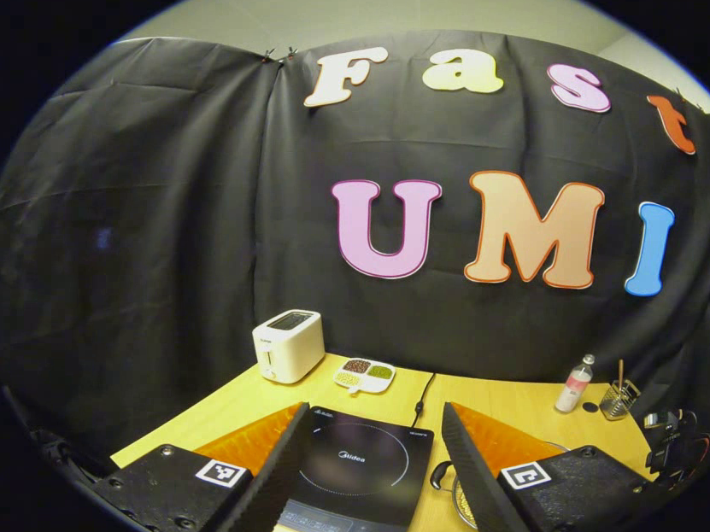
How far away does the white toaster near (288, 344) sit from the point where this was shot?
That's 62.2 centimeters.
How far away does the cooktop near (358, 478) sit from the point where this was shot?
That's 30.8 centimeters.
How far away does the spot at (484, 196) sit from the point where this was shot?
That's 60.0 centimeters.
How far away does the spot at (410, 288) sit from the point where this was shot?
That's 71.9 centimeters.
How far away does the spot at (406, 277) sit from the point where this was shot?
That's 71.9 centimeters.
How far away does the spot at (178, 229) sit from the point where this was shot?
That's 66.2 centimeters.
